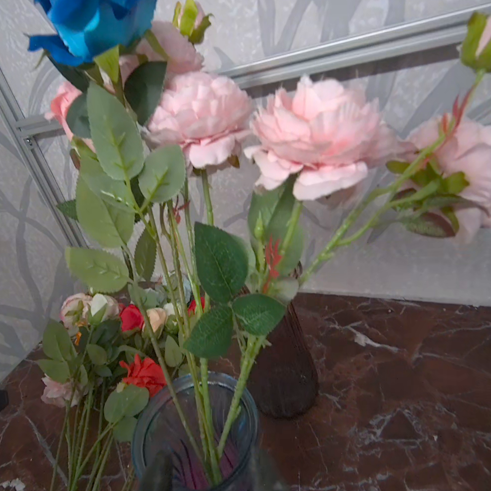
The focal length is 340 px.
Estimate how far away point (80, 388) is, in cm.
57.1
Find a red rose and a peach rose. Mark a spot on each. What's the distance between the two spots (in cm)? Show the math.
Red rose: at (144, 376), depth: about 52.8 cm
Peach rose: at (324, 134), depth: about 15.5 cm
Gap in the image plane: about 26.0 cm
Depth gap = 52.8 - 15.5 = 37.3 cm
Straight-line distance = sqrt(gap in the image plane^2 + depth gap^2) = sqrt(26.0^2 + 37.3^2) = 45.5 cm
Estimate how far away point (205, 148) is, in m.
0.21
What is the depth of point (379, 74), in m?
0.47
